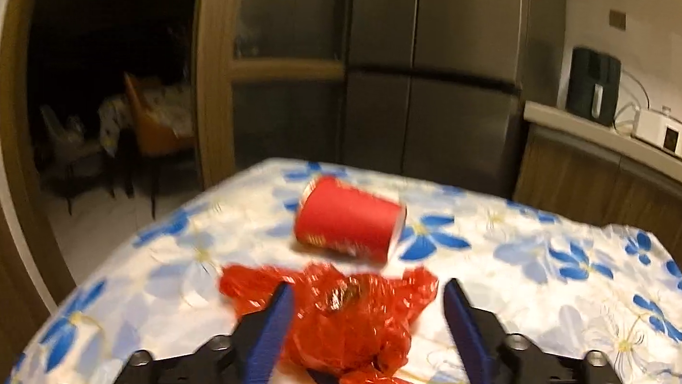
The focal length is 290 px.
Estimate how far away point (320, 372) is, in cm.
15.3
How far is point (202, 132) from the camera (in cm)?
85.9
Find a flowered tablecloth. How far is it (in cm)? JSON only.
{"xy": [588, 302], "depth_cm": 22.0}
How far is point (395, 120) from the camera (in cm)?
100.4
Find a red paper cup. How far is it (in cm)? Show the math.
Location: (348, 220)
Opposite edges: (300, 204), (396, 242)
Apparent span = sqrt((396 - 300)**2 + (242 - 204)**2) = 103 px
Physical span ~ 8.9 cm
Distance = focal length * physical span / apparent span = 290 * 8.9 / 103 = 25.1 cm
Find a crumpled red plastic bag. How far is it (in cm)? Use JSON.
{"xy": [344, 331], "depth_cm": 13.0}
